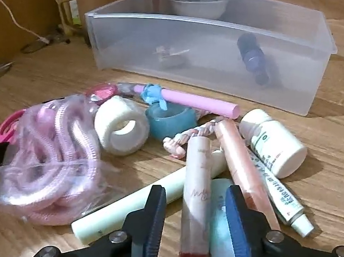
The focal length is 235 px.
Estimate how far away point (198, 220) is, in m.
0.115
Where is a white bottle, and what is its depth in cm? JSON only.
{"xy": [274, 141], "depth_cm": 14.6}
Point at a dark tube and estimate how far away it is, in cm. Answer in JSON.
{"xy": [253, 56], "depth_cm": 18.8}
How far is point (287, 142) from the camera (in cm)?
14.4
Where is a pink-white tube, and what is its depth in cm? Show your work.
Location: (196, 198)
Opposite edges: (182, 207), (210, 209)
Apparent span = sqrt((210 - 182)^2 + (209 - 207)^2) = 28 px
Real span: about 1.5 cm
Depth = focal length * real span / apparent span = 235 * 1.5 / 28 = 12.6 cm
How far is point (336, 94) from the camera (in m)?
0.237
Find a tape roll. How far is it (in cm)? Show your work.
Location: (122, 126)
Opposite edges: (117, 95), (126, 155)
Apparent span = sqrt((126 - 117)^2 + (155 - 95)^2) = 61 px
Real span: about 4.4 cm
Depth = focal length * real span / apparent span = 235 * 4.4 / 61 = 17.0 cm
